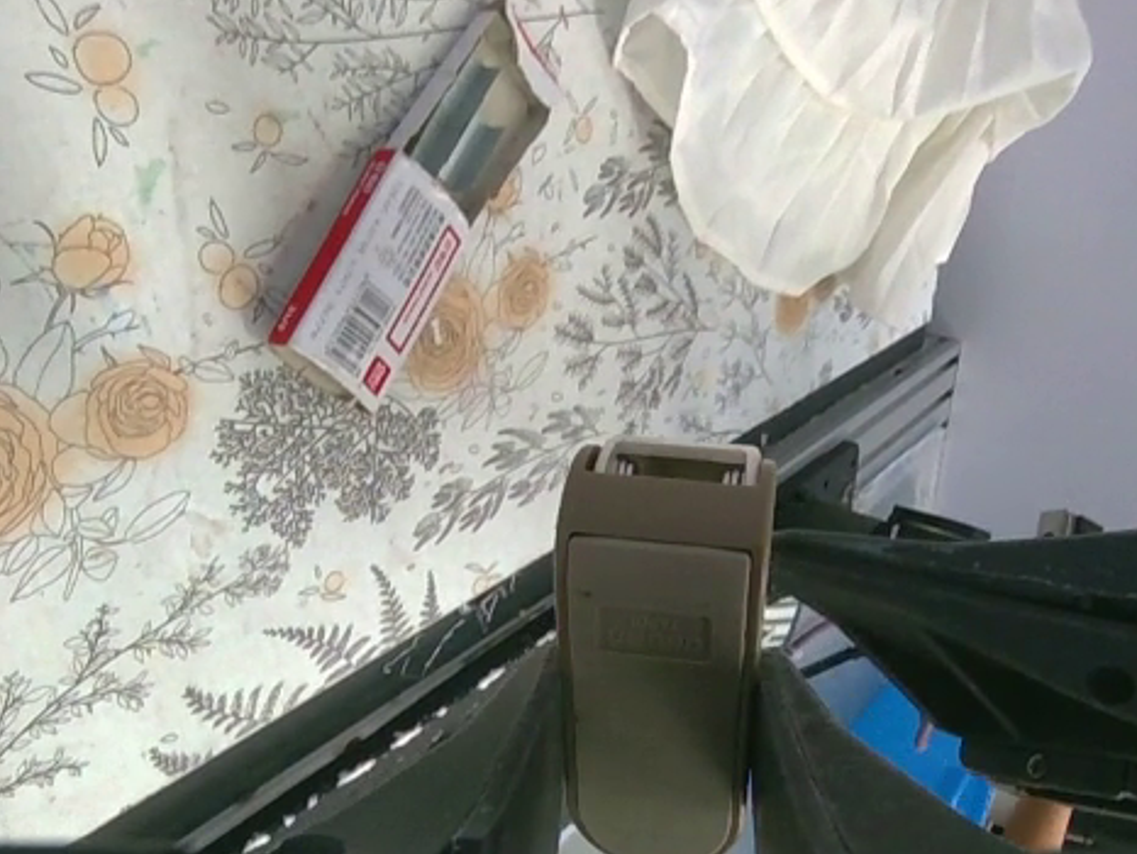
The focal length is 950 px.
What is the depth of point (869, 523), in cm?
57.9
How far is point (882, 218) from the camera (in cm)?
51.8
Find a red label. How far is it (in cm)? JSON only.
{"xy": [372, 174], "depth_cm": 27.3}
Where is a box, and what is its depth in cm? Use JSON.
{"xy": [357, 313], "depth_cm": 27.0}
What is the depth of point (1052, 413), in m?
0.79
